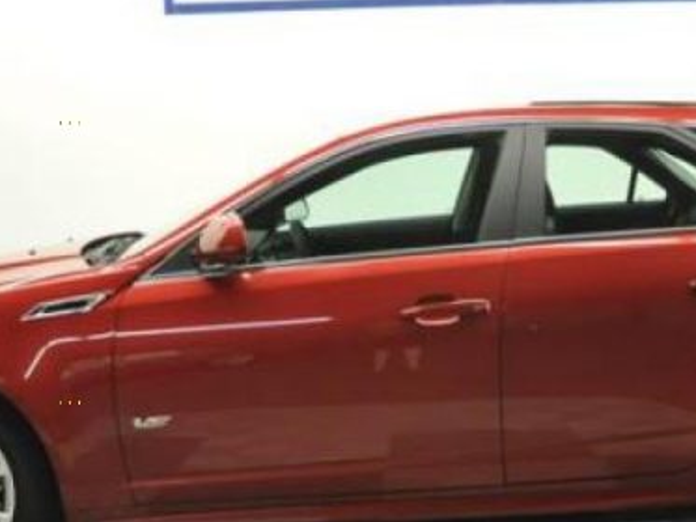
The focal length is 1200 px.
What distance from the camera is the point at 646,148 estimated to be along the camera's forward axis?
12.2ft

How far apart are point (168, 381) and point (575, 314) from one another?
1210 mm

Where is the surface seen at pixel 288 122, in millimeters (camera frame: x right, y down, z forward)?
(-291, -685, 5985)

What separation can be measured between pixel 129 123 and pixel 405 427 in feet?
9.90

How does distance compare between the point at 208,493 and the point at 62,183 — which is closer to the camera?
the point at 208,493

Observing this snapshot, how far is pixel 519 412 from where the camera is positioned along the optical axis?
351cm

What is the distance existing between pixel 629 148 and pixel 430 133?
633 mm

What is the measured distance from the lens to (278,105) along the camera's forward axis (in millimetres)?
5980

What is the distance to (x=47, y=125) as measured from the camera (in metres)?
6.02

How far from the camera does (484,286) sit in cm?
351

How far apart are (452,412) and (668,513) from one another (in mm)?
1066

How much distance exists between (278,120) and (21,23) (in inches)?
51.7

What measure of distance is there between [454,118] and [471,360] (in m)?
0.78

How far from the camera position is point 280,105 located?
598 centimetres

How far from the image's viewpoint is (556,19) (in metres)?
5.87

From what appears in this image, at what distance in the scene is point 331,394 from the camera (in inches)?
138

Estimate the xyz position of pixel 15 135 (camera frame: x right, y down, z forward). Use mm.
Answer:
(-1621, -614, 6034)

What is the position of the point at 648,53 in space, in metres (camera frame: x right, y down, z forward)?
(1.49, -1.03, 5.90)

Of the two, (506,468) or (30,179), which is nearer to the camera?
(506,468)

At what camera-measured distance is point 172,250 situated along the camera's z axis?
3632mm

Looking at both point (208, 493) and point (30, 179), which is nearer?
point (208, 493)
